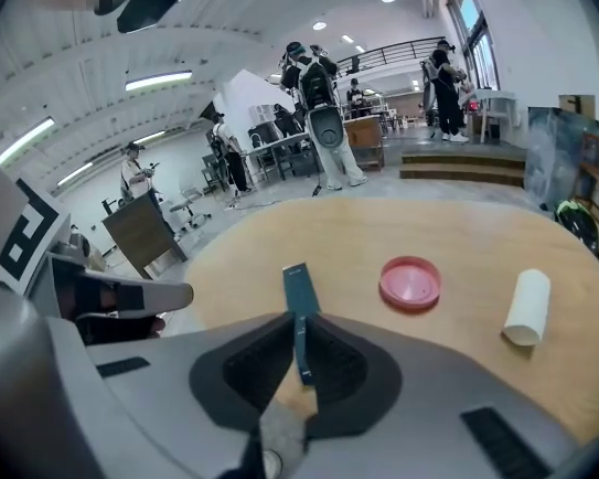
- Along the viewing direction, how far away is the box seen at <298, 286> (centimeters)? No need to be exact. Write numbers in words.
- twenty-four centimetres
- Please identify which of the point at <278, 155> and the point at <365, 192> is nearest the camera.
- the point at <365, 192>
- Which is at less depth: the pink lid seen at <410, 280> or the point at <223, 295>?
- the pink lid seen at <410, 280>
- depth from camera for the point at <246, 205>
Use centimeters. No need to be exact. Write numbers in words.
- two hundred forty-six centimetres
